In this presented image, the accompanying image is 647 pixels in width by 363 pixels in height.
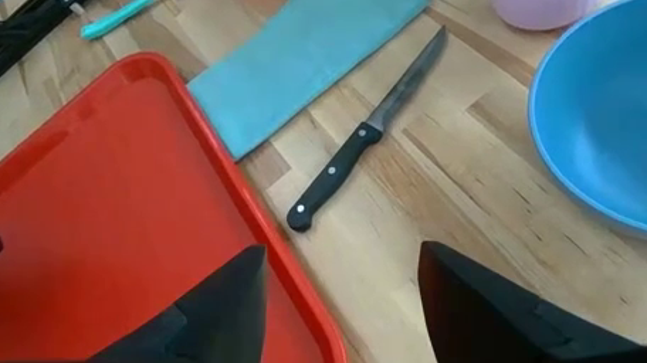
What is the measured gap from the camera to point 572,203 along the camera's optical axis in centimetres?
31.1

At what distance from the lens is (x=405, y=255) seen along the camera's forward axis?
335mm

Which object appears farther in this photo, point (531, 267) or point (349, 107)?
point (349, 107)

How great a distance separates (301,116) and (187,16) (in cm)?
22.8

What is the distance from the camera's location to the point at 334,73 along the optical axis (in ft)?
1.368

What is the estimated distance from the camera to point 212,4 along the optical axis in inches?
20.74

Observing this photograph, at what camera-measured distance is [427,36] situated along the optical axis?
40.5cm

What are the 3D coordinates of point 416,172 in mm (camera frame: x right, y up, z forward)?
(71, 7, 358)

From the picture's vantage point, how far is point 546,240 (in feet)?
1.009

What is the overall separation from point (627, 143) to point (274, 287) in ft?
0.864

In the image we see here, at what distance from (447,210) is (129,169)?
316 mm

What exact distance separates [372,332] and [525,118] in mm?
191

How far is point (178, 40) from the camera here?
20.59 inches

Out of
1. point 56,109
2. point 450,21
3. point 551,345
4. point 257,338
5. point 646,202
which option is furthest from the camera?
point 56,109

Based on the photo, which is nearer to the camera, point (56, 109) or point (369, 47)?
point (369, 47)

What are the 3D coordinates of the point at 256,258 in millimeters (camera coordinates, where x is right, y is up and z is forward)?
(-14, -16, 96)

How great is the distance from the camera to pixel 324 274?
350 millimetres

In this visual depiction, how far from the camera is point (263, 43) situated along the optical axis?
46.2 cm

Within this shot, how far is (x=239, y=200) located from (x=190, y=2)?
0.293 m

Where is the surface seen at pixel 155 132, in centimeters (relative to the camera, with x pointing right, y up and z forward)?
(-17.5, 5.1, 47.0)

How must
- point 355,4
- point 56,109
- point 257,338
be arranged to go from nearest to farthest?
point 257,338 → point 355,4 → point 56,109

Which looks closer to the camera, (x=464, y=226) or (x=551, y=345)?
(x=551, y=345)

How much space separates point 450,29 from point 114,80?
0.364 metres
